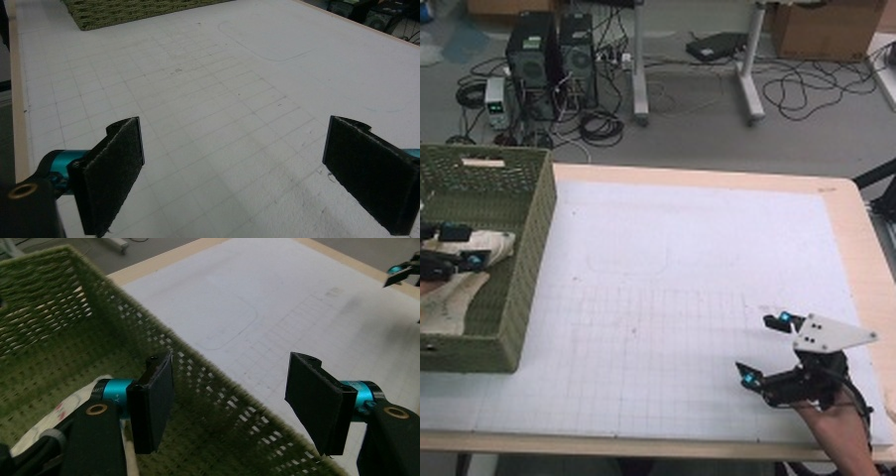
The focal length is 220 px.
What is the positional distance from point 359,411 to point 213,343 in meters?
0.283

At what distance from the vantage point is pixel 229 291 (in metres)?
0.436

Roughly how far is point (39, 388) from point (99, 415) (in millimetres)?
269

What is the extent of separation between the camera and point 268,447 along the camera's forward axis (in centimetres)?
18.8

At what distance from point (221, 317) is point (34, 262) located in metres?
0.268

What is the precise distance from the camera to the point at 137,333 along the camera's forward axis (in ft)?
0.810

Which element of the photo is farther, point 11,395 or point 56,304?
point 56,304

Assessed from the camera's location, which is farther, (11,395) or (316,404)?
(11,395)

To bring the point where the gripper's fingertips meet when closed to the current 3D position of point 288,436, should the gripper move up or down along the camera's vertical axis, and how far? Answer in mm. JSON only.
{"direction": "down", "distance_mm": 54}

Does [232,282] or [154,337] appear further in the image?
[232,282]

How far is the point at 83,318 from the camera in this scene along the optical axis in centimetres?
33.2

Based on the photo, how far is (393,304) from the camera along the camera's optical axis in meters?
0.472

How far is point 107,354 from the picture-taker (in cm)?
30.3

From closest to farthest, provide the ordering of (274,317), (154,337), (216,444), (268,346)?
(154,337) → (216,444) → (268,346) → (274,317)

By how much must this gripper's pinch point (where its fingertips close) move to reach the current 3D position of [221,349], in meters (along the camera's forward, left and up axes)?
(0.230, -0.009, 0.017)

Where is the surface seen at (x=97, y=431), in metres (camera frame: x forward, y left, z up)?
(0.057, 0.030, -0.020)

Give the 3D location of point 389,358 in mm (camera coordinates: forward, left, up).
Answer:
(374, -318, -4)

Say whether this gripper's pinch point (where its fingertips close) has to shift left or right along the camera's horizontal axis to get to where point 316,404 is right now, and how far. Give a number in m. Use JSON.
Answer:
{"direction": "right", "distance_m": 0.030}

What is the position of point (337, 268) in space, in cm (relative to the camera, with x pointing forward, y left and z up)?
(54.2, -32.7, 22.4)

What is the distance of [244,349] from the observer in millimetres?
348

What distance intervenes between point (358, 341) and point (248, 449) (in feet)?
1.040

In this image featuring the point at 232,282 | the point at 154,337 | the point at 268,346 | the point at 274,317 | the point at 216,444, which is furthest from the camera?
the point at 232,282

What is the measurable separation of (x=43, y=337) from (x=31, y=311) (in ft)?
0.151

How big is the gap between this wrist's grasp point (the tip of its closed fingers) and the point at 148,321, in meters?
0.122

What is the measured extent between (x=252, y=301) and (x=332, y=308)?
172mm

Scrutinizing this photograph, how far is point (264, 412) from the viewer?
16.4 centimetres

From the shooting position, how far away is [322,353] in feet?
1.194
